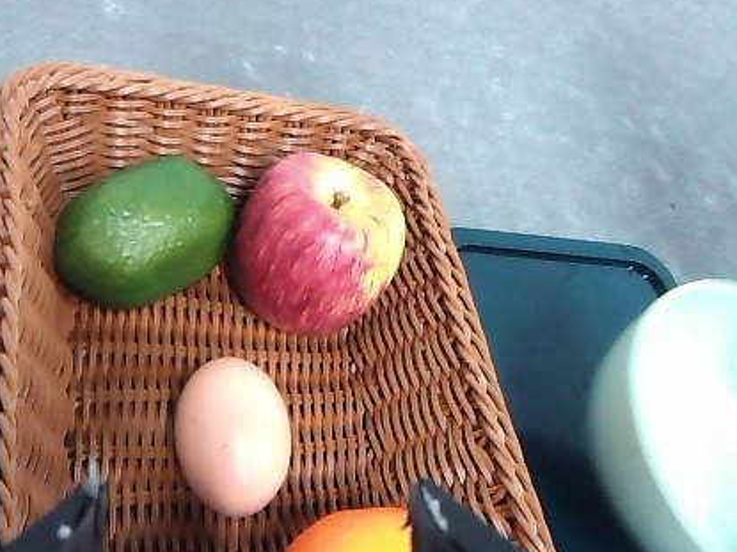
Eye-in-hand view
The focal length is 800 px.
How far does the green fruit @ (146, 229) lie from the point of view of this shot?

30.9 cm

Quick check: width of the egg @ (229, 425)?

4.3 cm

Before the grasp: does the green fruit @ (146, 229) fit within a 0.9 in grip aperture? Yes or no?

No

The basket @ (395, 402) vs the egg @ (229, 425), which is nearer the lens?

The egg

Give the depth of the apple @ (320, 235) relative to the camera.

31.7 cm

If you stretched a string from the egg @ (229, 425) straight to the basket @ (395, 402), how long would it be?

8.9 cm

